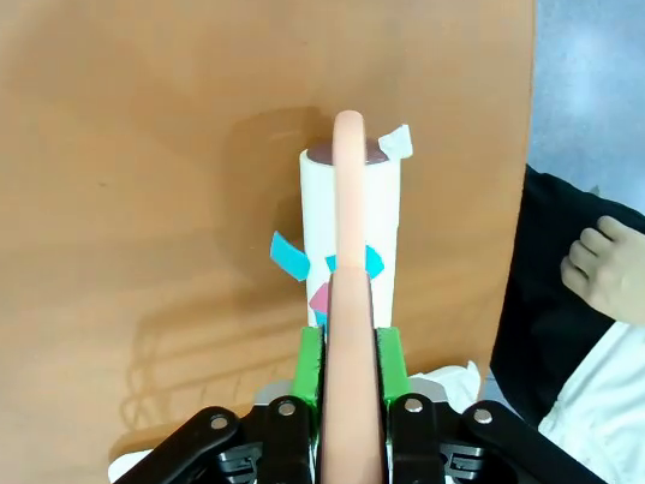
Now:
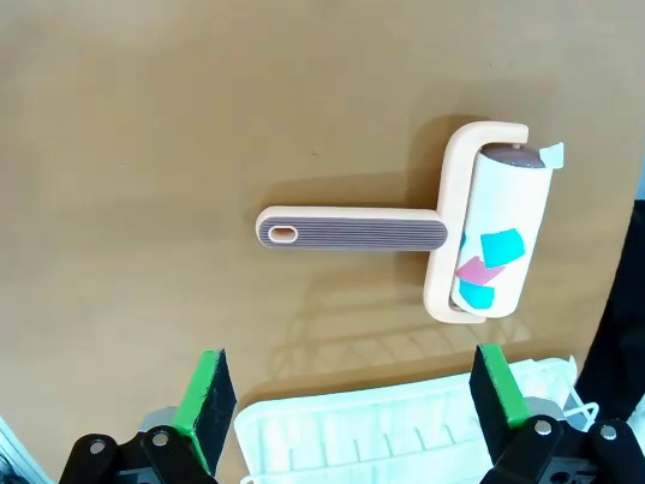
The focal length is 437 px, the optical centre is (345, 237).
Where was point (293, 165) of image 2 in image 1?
[86, 201]
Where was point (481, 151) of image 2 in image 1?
[305, 155]
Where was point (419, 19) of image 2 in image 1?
[214, 2]
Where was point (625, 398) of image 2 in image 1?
[546, 387]
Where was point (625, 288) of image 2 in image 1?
[532, 270]
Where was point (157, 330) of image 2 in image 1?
[3, 391]
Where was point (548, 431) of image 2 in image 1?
on the gripper
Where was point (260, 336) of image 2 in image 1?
[103, 389]
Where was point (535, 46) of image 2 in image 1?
[374, 15]
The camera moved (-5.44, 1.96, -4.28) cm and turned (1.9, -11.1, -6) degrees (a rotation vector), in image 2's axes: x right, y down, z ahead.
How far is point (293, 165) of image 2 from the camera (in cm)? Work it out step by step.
Match in image 1: (86, 201)
Lens distortion: too large to triangulate
Estimated depth ≈ 24.6 cm
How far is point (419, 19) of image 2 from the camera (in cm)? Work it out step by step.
Match in image 1: (214, 2)
Lens distortion: too large to triangulate
Estimated depth ≈ 21.8 cm
